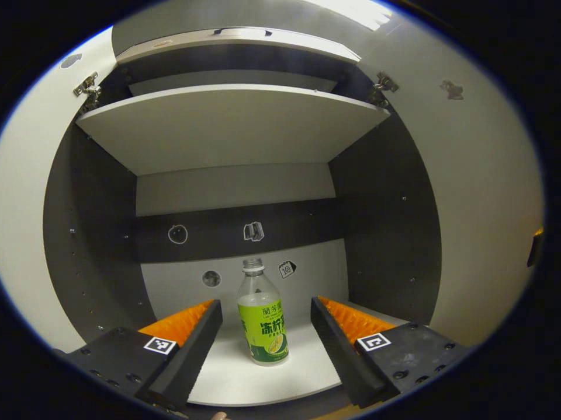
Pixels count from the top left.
Estimate the camera's range to the spot at column 419, row 174. (Unit: mm) Reply in plain English.
The camera is 229 mm from the spot at column 419, row 174.
What's the as-the-crow-flies distance from the spot at column 362, row 321 to the spot at column 263, row 340 in mm? Reply in plain English.
I get 183 mm.
What depth would a depth sensor at the camera report for the spot at column 400, row 276 in mm? Reply in plain English.
I'd estimate 281 mm.
From where this photo was taken, how far away is the spot at column 288, row 101 in mm? Reply in plain English.
Approximately 226 mm.
